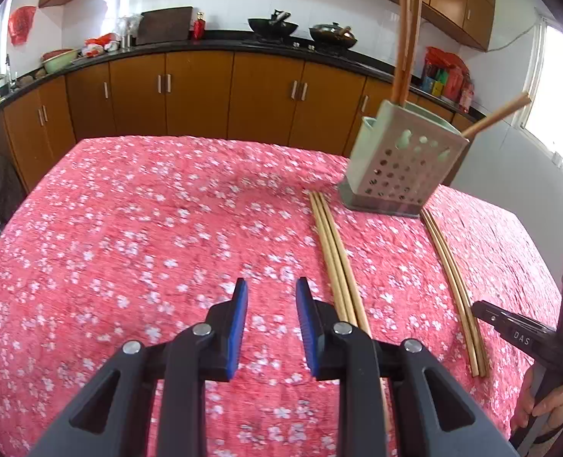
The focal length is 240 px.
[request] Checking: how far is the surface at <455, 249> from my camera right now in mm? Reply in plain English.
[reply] That's 284 mm.
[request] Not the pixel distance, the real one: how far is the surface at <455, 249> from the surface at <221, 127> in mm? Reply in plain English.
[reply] It's about 1338 mm.
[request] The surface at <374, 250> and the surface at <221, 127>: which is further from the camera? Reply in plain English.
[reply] That would be the surface at <221, 127>.
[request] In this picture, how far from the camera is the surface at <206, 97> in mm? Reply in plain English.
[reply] The camera is 1128 mm from the surface at <206, 97>.
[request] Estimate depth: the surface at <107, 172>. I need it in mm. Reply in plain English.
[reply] 256 mm.
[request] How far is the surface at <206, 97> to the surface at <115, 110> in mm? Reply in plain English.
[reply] Best guess: 613 mm.
